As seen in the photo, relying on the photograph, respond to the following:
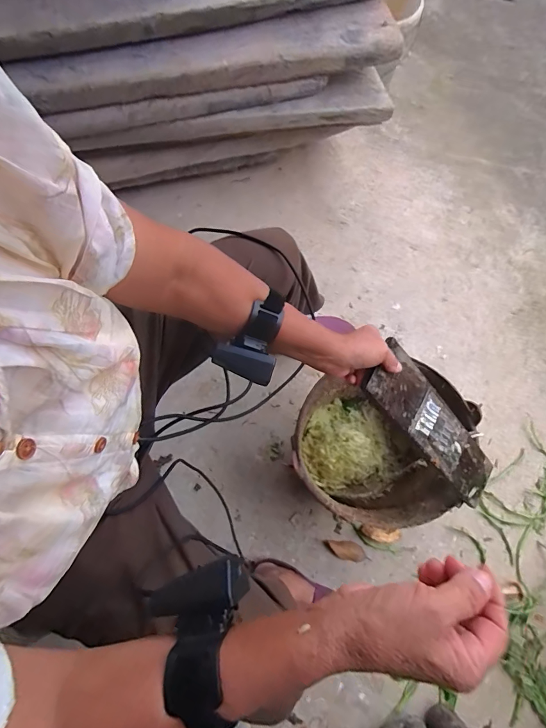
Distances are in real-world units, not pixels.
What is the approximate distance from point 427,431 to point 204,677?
42.9 centimetres

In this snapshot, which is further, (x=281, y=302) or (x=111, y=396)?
(x=281, y=302)

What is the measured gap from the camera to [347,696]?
0.78m

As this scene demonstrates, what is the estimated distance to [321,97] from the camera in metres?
0.89

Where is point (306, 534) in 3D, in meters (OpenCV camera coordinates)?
(0.073, 0.371, 0.854)

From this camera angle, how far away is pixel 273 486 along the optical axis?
881 mm

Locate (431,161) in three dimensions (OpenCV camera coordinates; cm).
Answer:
(48.1, -61.3, 119.0)

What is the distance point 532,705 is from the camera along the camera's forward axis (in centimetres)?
78.5

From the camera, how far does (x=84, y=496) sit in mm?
302

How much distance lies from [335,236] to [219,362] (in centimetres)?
77.5

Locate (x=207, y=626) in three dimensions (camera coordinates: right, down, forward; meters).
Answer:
(-0.045, 0.183, 0.274)

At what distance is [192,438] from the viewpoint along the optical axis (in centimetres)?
87.9

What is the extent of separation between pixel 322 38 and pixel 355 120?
179 mm

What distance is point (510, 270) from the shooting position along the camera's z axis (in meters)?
1.09

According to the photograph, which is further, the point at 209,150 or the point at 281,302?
the point at 209,150

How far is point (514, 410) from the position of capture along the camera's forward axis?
973mm

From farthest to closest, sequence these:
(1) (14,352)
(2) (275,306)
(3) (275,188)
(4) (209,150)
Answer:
(3) (275,188) > (4) (209,150) > (2) (275,306) > (1) (14,352)

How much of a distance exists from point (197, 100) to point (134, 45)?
139 millimetres

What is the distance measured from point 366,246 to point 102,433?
95.4 centimetres

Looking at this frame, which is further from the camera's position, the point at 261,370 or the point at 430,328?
the point at 430,328

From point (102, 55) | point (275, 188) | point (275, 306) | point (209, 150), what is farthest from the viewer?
point (275, 188)

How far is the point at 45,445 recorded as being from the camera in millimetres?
253

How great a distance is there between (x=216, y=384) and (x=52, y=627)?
61.9 cm
